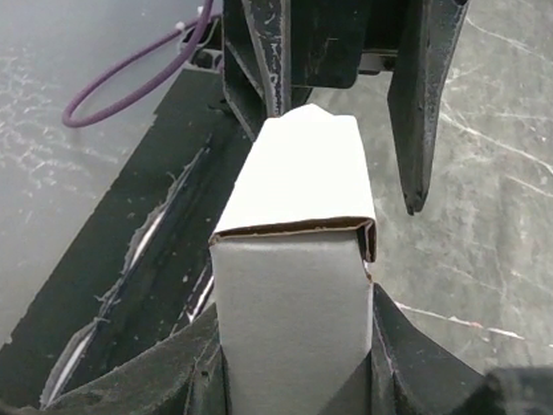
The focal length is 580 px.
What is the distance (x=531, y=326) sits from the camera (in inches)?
14.75

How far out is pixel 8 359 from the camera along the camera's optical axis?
39.9 centimetres

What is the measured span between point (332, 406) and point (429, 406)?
1.39 inches

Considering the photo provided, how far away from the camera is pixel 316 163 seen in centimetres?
11.6

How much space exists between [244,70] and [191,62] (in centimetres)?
35.4

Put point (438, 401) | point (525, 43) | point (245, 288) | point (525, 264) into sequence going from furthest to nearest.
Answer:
point (525, 43)
point (525, 264)
point (245, 288)
point (438, 401)

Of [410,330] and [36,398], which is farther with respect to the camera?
[36,398]

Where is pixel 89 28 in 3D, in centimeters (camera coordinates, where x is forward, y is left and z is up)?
(63.0, 19.4, 18.7)

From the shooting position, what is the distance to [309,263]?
0.09m

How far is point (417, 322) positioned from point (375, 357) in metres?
0.30

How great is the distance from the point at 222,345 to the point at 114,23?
60.0 cm

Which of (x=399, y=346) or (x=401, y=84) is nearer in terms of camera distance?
(x=399, y=346)

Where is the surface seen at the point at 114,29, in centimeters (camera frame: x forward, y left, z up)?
(62.5, 16.7, 18.5)

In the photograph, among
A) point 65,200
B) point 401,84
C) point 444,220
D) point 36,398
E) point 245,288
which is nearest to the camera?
point 245,288

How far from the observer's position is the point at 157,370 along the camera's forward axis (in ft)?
0.30

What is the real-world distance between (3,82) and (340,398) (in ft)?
1.91

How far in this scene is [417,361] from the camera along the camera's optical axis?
8.9cm

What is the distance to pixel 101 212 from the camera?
47.0 cm

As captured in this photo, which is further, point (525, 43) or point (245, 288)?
point (525, 43)

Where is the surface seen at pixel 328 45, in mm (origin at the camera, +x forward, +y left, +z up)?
(250, -23, 70)

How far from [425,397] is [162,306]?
35.9 cm

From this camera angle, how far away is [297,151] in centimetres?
12.6

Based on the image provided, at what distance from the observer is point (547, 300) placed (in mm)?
385
